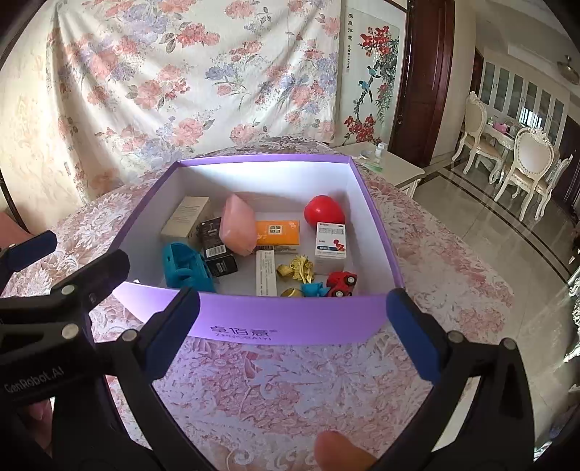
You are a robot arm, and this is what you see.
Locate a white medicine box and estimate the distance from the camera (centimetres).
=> 330,241, 29.5 cm
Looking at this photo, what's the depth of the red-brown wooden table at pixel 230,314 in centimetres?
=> Red-brown wooden table not visible
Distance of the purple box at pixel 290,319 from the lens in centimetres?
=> 18.1
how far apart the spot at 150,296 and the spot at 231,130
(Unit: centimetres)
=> 79.2
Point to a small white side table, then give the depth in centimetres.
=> 384,167, 106.5 cm
